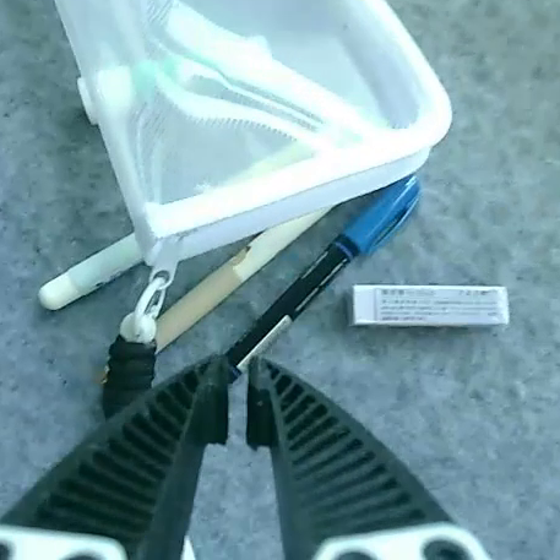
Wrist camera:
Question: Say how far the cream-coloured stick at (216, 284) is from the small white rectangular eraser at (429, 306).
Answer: 3.2 inches

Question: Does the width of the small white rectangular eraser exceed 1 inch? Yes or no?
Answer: No

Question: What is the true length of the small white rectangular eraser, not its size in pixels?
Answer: 2.4 inches

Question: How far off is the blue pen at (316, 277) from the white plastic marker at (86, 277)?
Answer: 3.5 inches

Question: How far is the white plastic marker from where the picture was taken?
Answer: 8.4 inches

